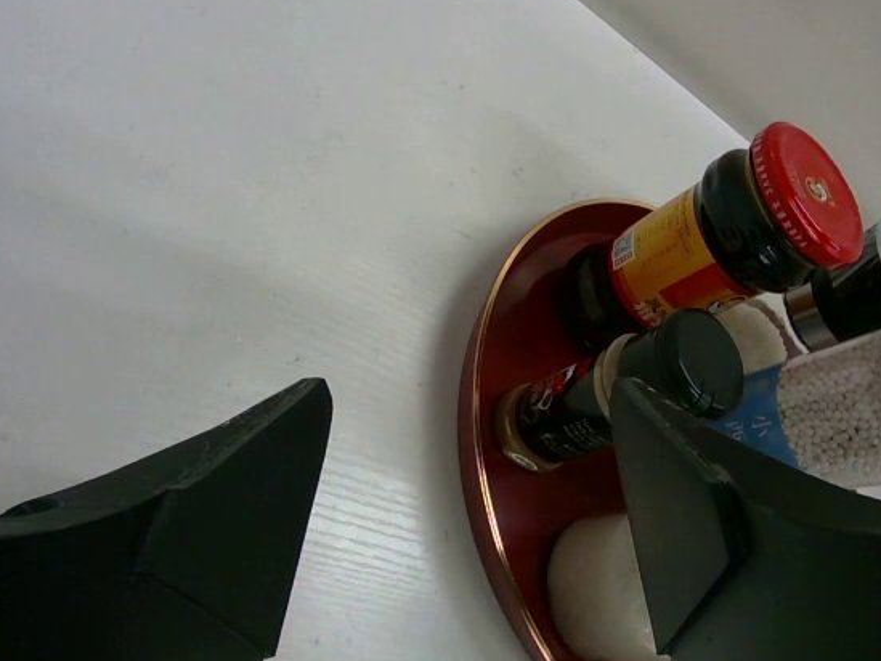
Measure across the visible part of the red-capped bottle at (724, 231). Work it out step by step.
Real size ≈ 14.4 cm
Edge pixels: (557, 305), (845, 178)
Apparent size = √((845 - 557)² + (305 - 178)²) = 315 px
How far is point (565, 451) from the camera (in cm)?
26.3
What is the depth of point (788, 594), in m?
0.063
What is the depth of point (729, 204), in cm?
25.2
